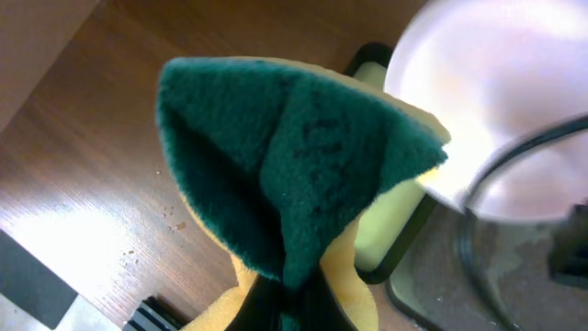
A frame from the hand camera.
Q1. Identify the one closer to the camera: pixel 530,114 or pixel 370,253.
Options: pixel 370,253 | pixel 530,114
A1. pixel 530,114

Q2. Identify the one closer to the camera: pixel 258,233 or pixel 409,71.
Options: pixel 258,233 | pixel 409,71
A2. pixel 258,233

Q3. Identify the one closer to the camera: pixel 369,118 or pixel 569,176.
Options: pixel 569,176 | pixel 369,118
A3. pixel 369,118

Q4. I want to know how far pixel 551,68 is from the camera.
Options: 105 millimetres | 230 millimetres
A4. 230 millimetres

Q5. Report the point-to-point distance between pixel 369,118 and pixel 370,253.
Options: 916 millimetres | 354 millimetres | 570 millimetres
A5. 354 millimetres

